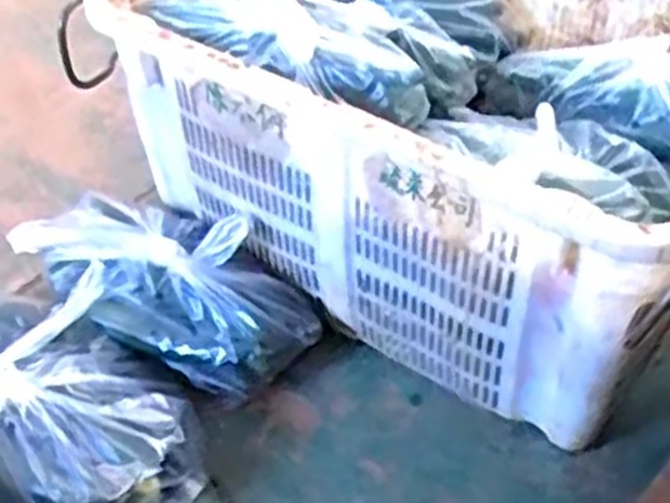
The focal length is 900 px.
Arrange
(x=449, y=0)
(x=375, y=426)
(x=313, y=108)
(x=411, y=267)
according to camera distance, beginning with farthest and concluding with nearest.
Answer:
(x=449, y=0) > (x=375, y=426) > (x=411, y=267) > (x=313, y=108)

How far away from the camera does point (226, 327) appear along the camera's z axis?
951mm

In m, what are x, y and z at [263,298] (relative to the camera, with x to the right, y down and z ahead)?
(-0.080, 0.052, 0.998)

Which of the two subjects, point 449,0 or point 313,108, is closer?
point 313,108

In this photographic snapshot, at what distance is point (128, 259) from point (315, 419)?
0.884ft

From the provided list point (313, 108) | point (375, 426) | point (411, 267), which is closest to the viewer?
point (313, 108)

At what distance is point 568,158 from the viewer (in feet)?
2.798

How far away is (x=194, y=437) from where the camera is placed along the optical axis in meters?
0.898

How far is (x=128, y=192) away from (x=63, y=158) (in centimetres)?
10.6

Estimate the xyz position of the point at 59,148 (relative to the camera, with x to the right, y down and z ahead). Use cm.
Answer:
(-38.9, -14.6, 125.7)

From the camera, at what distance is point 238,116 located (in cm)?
89.4

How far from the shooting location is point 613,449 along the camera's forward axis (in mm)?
960

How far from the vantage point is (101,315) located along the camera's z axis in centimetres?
97.9

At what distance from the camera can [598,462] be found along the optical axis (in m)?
0.954

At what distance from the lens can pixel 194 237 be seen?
3.341 feet

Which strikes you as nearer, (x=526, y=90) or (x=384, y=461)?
(x=384, y=461)

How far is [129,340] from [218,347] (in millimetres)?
104

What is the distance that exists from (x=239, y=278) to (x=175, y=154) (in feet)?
0.542

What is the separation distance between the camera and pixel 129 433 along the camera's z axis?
0.871 metres

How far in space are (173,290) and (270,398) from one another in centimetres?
15.8

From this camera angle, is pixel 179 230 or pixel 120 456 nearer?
pixel 120 456

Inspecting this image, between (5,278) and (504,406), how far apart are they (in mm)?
618

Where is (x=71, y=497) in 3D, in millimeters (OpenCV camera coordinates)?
(-233, 217, 809)
